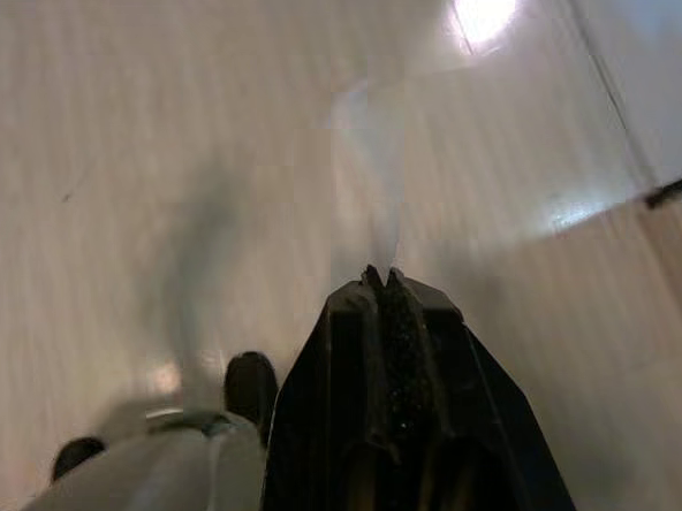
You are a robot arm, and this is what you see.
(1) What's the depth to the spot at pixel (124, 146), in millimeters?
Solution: roughly 664 mm
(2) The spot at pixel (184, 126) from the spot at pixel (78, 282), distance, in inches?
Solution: roughly 10.4 in
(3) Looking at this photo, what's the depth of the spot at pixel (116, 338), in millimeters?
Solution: roughly 631 mm
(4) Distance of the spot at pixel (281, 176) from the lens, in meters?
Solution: roughly 0.657 m
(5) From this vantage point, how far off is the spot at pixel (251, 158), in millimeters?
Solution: roughly 669 mm
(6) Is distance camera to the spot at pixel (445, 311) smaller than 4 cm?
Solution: no
